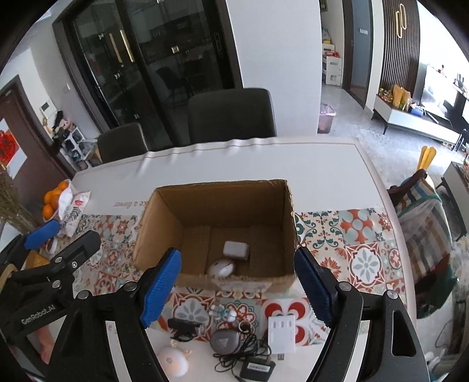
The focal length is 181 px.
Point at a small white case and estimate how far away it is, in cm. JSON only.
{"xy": [236, 250], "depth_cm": 32.7}
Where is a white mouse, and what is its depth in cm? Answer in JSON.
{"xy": [221, 268], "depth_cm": 32.6}
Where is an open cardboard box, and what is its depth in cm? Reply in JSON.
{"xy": [223, 202], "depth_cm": 31.8}
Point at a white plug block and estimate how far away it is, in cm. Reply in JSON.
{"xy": [281, 331], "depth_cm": 25.4}
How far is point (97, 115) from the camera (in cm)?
132.1
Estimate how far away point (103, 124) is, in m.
1.434
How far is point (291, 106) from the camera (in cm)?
125.6
